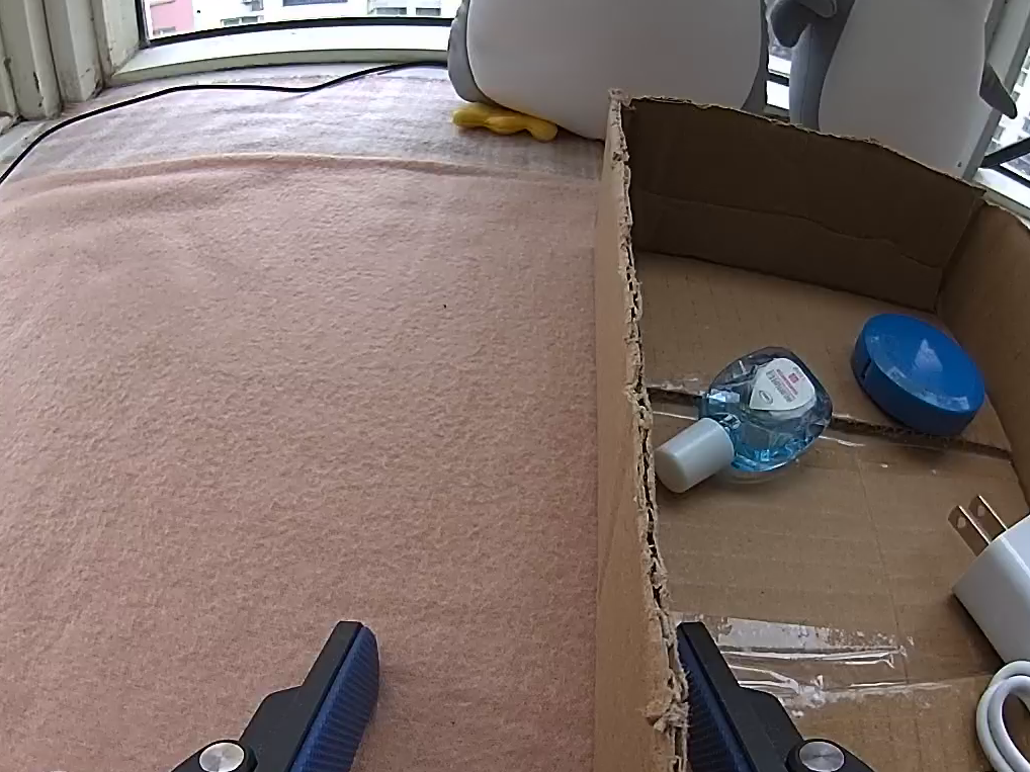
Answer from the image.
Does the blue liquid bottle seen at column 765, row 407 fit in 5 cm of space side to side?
Yep.
